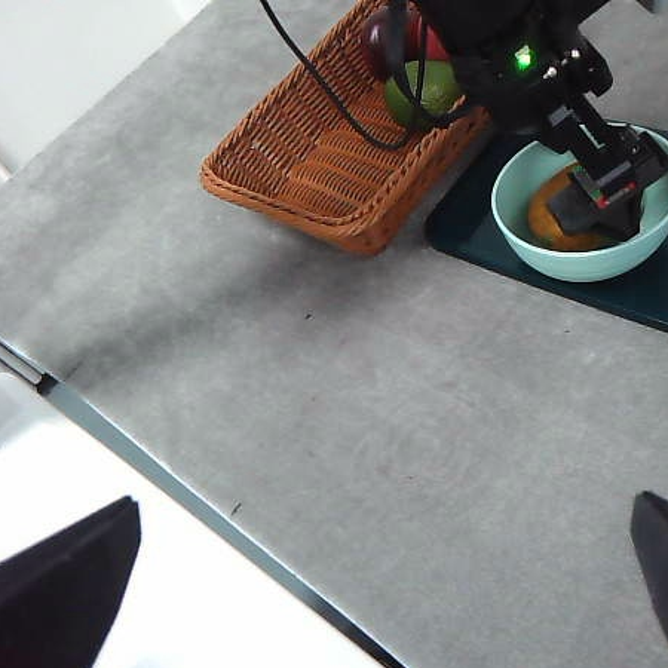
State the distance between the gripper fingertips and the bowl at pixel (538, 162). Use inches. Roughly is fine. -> 16 inches
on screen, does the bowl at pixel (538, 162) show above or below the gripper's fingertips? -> above
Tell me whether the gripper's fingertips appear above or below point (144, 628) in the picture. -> above
